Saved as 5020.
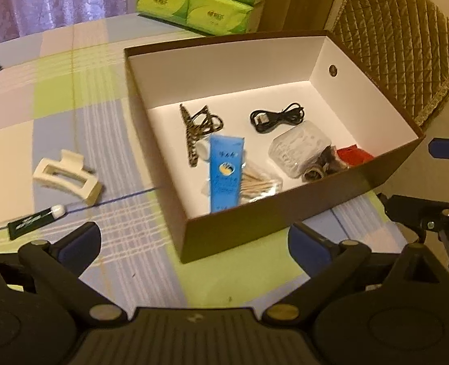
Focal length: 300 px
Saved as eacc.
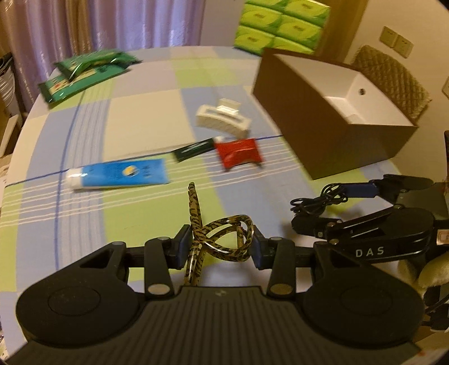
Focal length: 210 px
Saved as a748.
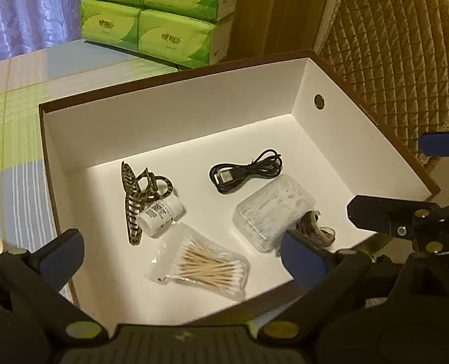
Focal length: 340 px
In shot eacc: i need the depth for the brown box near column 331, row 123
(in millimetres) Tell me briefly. About 249 mm.
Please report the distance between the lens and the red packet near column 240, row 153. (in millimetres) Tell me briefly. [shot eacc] Somewhere near 294 mm.
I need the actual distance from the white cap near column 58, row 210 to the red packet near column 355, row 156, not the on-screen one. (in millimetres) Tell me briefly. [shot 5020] Looks like 419 mm.
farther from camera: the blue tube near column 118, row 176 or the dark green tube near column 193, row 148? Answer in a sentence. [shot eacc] It would be the dark green tube.
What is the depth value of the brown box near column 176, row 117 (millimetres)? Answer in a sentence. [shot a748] The depth is 399 mm.
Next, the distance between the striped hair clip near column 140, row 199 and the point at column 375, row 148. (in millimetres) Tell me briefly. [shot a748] roughly 273 mm
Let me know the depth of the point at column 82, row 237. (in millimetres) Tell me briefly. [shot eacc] Looks like 203 mm.
